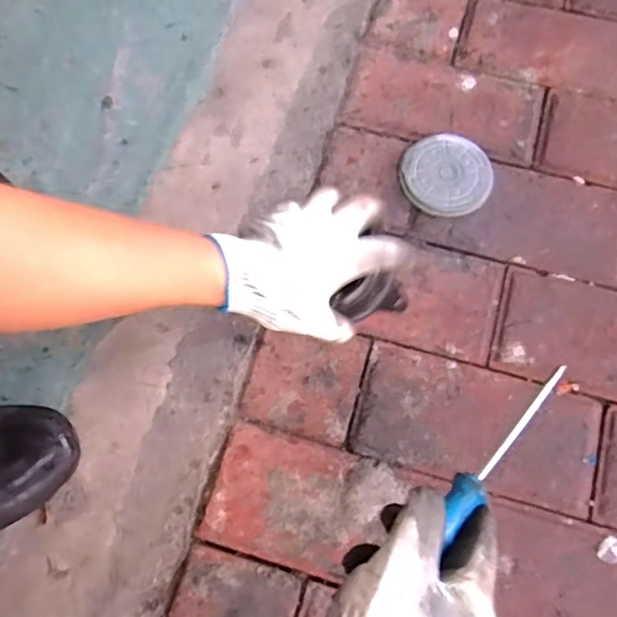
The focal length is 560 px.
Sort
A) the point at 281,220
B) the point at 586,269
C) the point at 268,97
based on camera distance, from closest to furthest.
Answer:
the point at 281,220
the point at 586,269
the point at 268,97

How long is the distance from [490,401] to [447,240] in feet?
0.584

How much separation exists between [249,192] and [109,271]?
0.923 ft

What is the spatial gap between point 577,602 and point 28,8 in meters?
0.809

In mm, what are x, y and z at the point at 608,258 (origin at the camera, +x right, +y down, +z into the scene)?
(318, -53, 594)

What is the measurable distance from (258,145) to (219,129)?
0.051 metres

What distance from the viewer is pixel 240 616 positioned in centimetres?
49.5

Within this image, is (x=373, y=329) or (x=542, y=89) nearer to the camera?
(x=373, y=329)

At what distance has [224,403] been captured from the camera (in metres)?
0.552

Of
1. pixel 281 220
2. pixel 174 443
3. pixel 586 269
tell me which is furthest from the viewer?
pixel 586 269

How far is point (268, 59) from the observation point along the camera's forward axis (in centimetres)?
68.5

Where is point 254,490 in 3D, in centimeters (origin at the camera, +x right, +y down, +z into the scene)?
(-5.1, 17.1, 52.9)

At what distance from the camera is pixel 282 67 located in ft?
2.248

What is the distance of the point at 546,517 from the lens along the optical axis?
1.698ft

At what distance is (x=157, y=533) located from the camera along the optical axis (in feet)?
1.688

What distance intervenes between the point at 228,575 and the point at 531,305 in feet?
1.296

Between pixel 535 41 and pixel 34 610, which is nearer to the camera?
pixel 34 610

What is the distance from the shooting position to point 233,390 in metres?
0.556

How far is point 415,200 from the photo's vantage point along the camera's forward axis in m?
0.618

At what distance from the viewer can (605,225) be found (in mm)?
606

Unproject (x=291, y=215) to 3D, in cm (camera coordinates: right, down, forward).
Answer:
(-1.4, -7.9, 47.4)

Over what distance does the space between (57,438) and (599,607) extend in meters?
0.503

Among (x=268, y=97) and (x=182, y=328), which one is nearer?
(x=182, y=328)
